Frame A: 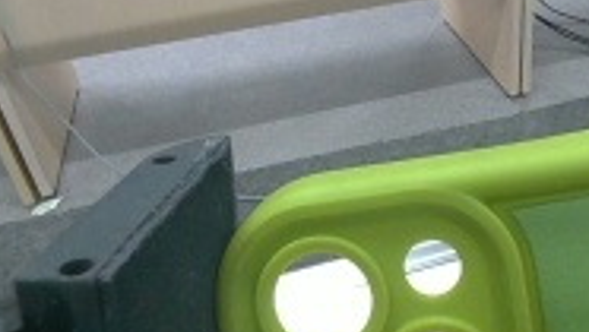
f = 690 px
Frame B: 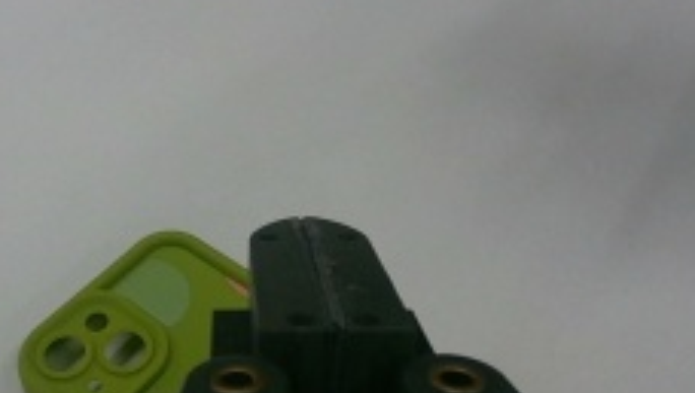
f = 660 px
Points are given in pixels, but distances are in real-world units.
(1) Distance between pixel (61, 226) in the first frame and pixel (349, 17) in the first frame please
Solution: 1.16 metres or so.
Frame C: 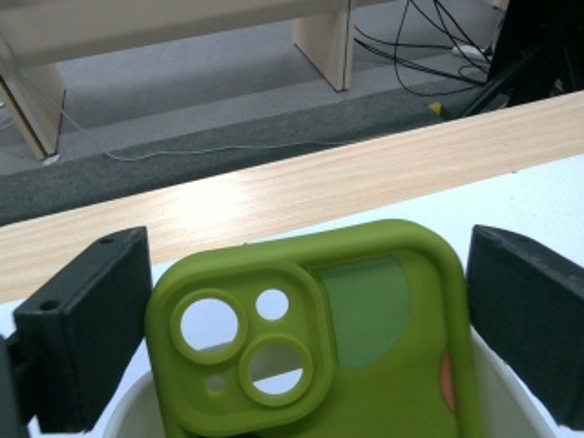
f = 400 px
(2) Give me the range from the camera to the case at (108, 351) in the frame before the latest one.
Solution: I'd estimate 0.19 metres.
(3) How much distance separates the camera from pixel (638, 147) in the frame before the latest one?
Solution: 0.32 metres or so.
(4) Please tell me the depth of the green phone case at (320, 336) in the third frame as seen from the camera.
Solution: Roughly 0.09 metres.
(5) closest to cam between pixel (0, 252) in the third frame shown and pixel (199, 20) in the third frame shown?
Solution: Closer: pixel (0, 252) in the third frame shown
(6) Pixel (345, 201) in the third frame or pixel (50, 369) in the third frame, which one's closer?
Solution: pixel (50, 369) in the third frame
